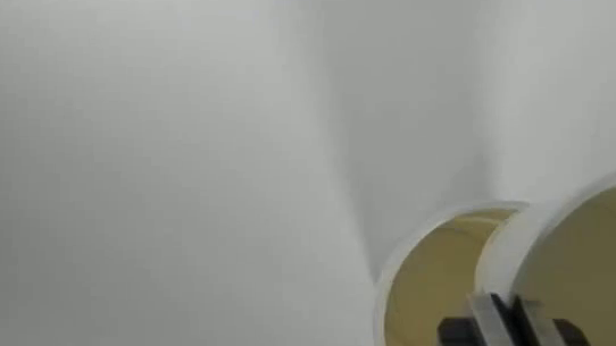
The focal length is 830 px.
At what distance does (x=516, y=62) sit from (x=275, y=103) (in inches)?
3.96

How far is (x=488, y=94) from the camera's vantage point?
34.4cm

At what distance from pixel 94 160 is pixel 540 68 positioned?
0.627 ft

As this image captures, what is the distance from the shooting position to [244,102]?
0.35 metres

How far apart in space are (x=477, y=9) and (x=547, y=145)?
0.06 metres

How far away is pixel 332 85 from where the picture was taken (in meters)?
0.35

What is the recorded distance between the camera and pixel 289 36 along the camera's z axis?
1.146 feet

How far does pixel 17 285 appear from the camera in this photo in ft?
1.23

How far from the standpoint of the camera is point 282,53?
0.35m

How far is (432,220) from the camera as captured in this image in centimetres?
34.5

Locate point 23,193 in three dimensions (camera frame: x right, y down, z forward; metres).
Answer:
(-0.122, 0.010, 0.369)

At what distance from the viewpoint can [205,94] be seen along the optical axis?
1.167ft

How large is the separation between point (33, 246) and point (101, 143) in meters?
0.06

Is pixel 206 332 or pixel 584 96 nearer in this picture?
pixel 584 96

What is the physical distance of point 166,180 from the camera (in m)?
0.36

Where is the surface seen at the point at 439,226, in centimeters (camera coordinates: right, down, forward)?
(5.4, 2.2, 33.5)

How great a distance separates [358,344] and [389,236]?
51 millimetres

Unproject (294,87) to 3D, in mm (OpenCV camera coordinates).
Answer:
(-5, -35, 352)

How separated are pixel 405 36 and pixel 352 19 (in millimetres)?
22
